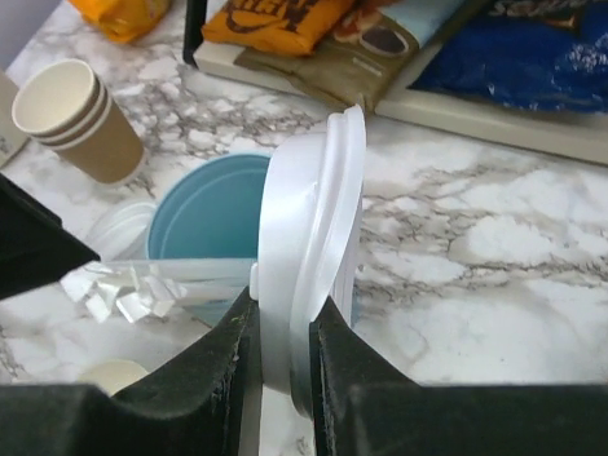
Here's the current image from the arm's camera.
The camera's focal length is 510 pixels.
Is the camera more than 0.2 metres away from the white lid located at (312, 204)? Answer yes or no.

no

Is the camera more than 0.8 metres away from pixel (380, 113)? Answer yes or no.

no

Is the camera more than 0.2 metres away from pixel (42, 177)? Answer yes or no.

yes

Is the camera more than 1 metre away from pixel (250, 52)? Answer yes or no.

no

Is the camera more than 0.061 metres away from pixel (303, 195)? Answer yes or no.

yes

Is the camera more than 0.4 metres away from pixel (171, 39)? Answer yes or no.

yes

